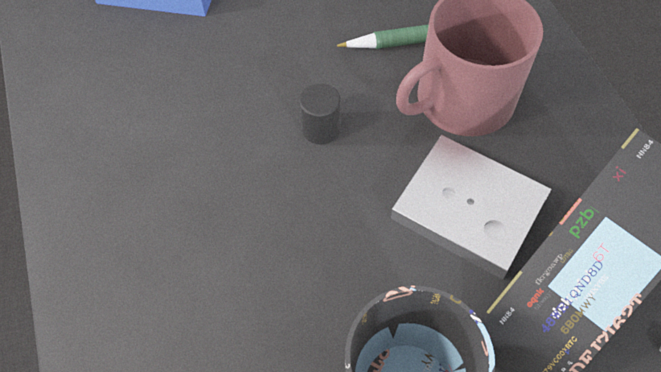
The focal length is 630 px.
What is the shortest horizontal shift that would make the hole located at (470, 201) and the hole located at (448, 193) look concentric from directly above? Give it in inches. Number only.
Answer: 0.7
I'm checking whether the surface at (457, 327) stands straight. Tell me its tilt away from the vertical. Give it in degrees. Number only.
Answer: 4
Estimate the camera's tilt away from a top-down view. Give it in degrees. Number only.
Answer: 30
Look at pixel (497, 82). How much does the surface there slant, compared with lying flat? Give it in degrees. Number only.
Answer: 90
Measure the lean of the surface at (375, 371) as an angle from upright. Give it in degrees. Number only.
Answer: 90
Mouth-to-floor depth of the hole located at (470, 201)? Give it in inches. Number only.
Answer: 0.2
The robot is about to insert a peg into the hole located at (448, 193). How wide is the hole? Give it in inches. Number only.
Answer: 0.4
